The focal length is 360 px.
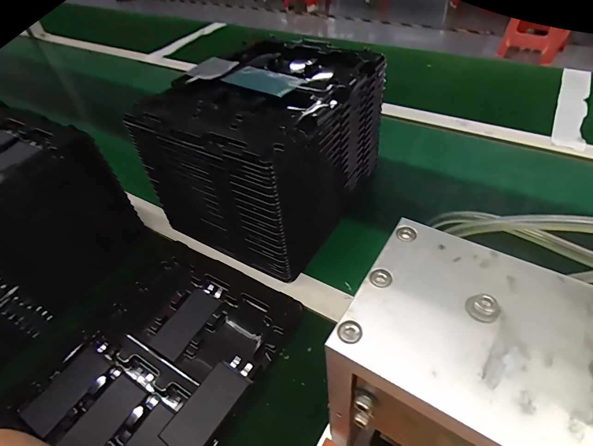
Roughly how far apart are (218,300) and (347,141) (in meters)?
0.255

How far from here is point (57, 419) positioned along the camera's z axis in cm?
35.5

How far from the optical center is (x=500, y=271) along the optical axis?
0.513 feet

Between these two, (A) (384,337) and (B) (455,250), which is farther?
(B) (455,250)

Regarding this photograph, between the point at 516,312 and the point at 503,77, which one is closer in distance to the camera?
the point at 516,312

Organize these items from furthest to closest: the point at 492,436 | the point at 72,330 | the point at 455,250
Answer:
the point at 72,330 > the point at 455,250 > the point at 492,436

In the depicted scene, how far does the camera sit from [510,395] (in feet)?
0.400

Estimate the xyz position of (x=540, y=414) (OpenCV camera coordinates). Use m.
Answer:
(0.081, 0.063, 0.118)

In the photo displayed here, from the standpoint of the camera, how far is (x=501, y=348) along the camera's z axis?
5.24 inches

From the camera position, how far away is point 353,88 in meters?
0.417

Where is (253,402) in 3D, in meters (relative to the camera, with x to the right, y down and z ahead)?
(-0.043, 0.176, 0.350)

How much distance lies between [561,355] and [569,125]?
26.10 inches

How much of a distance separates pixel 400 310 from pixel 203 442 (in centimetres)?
27.3

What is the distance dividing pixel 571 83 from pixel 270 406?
82.7cm

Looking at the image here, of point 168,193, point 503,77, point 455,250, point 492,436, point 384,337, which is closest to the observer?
point 492,436

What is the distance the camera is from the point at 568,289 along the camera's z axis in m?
0.147

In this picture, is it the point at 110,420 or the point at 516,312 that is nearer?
the point at 516,312

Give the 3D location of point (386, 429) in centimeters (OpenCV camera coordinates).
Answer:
(4.4, 10.1, 17.4)

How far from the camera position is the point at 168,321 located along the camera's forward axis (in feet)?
1.373

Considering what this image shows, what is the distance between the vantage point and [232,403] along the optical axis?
1.124 ft

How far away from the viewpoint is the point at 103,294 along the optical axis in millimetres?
433

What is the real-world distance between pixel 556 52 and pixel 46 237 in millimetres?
2797

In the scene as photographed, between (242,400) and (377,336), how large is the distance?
0.845ft
